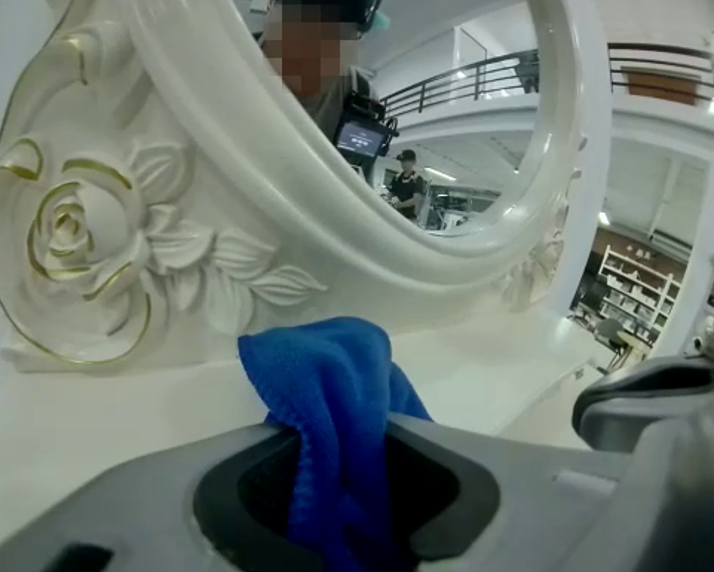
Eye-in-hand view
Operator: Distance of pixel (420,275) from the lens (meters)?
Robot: around 0.170 m
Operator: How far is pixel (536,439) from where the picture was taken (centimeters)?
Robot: around 20.2 cm
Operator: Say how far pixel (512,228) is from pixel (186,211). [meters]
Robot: around 0.301 m
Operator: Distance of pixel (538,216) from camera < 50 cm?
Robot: yep
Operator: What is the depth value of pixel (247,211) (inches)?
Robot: around 4.2 in
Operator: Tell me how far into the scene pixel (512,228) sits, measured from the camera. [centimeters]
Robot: around 23.2 cm
